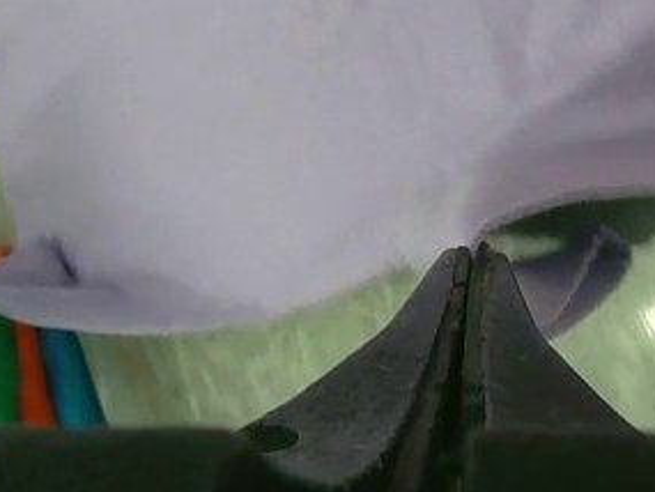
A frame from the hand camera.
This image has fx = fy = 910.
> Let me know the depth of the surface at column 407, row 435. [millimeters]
approximately 78 millimeters
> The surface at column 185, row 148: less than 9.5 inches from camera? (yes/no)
no
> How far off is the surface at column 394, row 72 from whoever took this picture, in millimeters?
approximately 383 millimeters
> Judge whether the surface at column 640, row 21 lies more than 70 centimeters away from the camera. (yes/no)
no
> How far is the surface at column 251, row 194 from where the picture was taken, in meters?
approximately 0.494 meters
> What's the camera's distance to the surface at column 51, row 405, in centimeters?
approximately 73.4 centimeters
